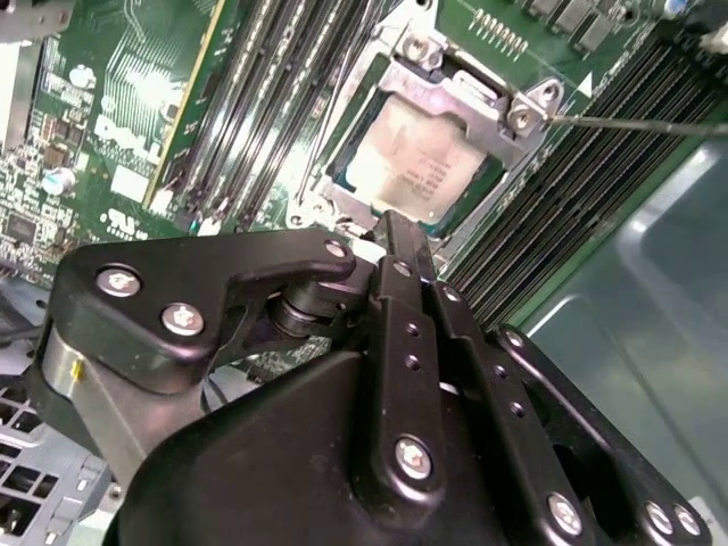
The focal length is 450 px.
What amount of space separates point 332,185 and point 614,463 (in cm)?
13.0

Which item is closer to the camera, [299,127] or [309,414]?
[309,414]

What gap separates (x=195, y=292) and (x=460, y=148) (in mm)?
122

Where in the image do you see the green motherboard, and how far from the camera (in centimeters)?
[115,114], 17.1 centimeters

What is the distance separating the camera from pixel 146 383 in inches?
2.76

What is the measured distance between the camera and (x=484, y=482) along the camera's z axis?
0.076 meters

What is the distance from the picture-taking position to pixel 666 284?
0.165 m

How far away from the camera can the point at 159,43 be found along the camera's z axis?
6.23 inches

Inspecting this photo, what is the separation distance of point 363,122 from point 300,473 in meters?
0.136

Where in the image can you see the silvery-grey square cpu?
[427, 159]

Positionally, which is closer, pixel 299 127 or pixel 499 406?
pixel 499 406

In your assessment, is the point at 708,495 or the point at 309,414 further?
the point at 708,495

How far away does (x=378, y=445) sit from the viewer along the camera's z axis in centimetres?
6.4

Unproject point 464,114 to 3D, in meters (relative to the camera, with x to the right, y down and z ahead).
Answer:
(0.035, -0.054, 0.155)

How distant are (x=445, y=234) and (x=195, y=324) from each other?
0.138 metres

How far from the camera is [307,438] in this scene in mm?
68

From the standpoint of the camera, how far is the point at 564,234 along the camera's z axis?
194mm

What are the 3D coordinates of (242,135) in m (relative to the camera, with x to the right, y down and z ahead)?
(-0.046, -0.051, 0.172)

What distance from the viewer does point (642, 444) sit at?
0.472 feet
